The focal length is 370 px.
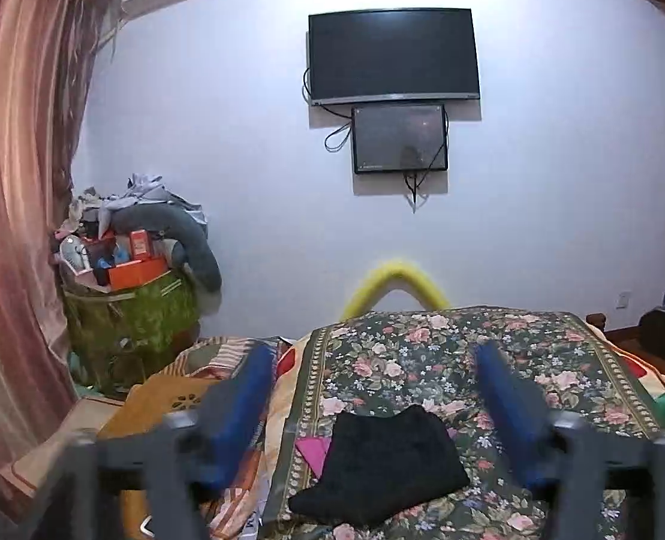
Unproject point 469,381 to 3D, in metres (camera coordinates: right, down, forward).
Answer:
(0.302, 0.254, 0.762)

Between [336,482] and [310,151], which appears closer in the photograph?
[336,482]

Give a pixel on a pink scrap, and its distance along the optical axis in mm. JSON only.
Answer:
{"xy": [316, 451], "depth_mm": 592}

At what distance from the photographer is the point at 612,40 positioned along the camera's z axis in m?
1.183

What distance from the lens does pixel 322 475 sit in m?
0.505

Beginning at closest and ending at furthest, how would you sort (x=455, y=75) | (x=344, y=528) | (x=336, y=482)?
1. (x=344, y=528)
2. (x=336, y=482)
3. (x=455, y=75)

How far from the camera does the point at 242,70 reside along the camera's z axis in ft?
4.930

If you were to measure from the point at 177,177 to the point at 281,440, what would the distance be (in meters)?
1.453

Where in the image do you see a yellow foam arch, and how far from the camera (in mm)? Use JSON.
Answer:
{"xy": [403, 274], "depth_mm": 1634}

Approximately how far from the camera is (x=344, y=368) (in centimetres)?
82.8

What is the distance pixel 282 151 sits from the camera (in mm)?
1583

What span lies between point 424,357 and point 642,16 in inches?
84.83

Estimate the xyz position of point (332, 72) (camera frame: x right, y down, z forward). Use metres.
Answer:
(-0.017, -0.828, 1.400)

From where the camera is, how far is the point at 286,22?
55.76 inches

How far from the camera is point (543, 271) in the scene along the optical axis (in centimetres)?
156.8

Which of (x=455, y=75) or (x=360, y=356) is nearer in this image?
(x=360, y=356)

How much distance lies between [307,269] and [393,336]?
867mm

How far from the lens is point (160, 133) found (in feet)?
5.337

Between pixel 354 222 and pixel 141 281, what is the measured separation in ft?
3.137
